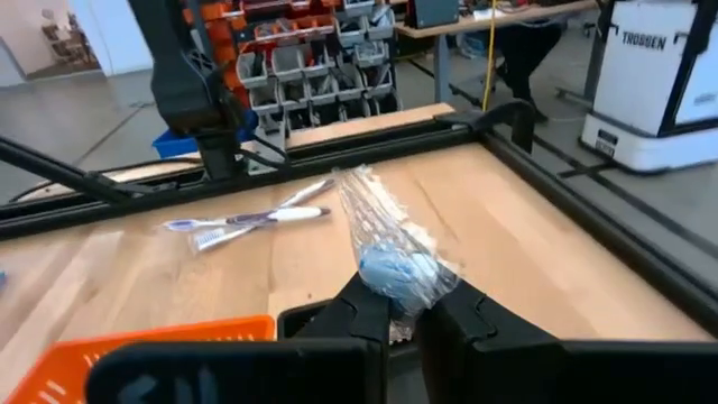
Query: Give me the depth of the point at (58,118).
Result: 161.6 inches
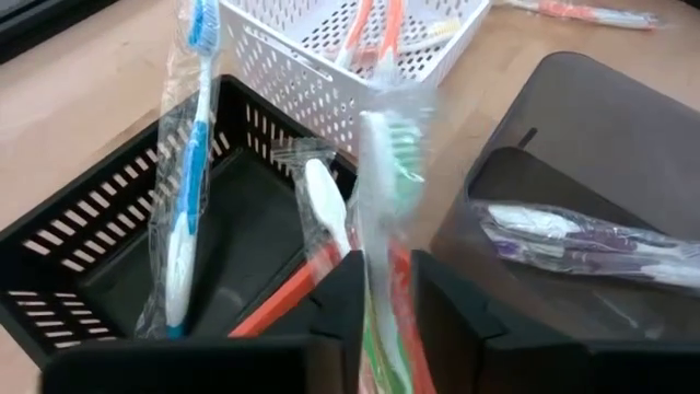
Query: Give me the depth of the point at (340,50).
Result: 10.3 inches
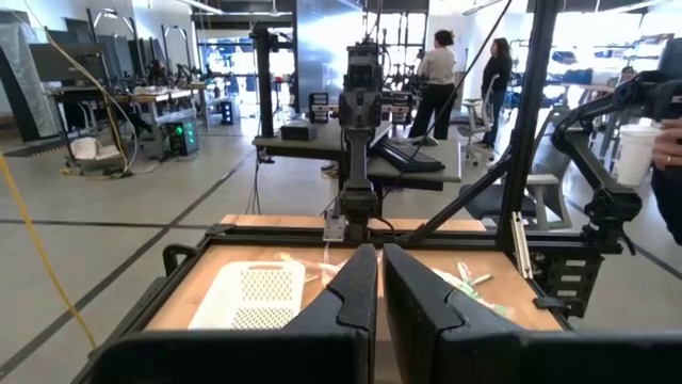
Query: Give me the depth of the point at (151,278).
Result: 82.7 inches
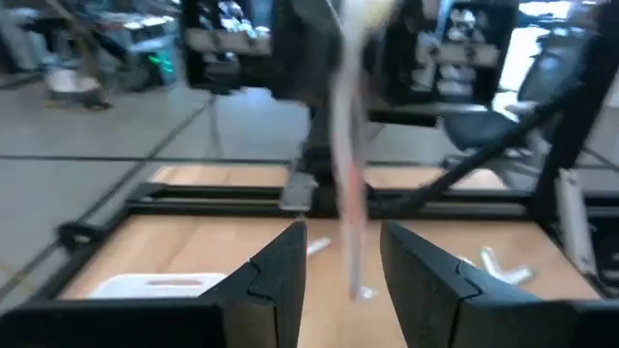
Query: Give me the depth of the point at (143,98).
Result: 151.6 inches
